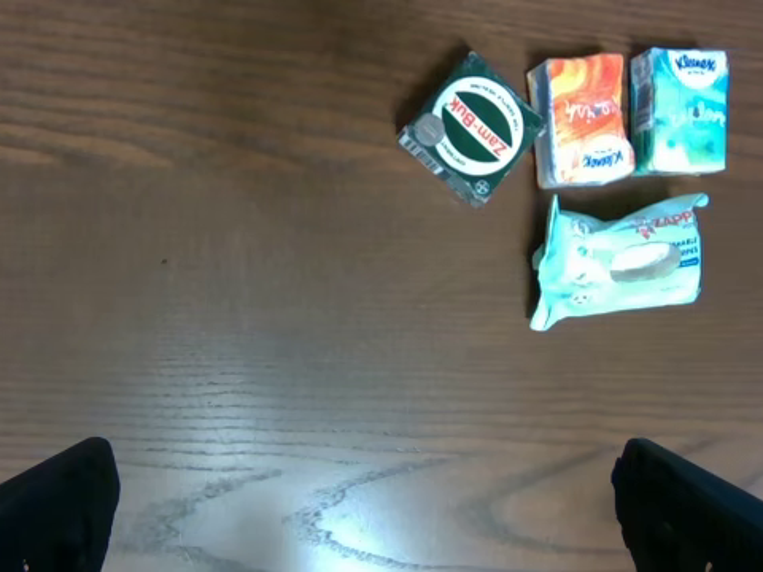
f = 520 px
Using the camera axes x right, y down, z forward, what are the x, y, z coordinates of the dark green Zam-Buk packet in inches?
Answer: (2.6, -3.6, 11.7)
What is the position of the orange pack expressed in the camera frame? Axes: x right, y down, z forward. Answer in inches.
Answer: (5.1, -3.1, 11.8)
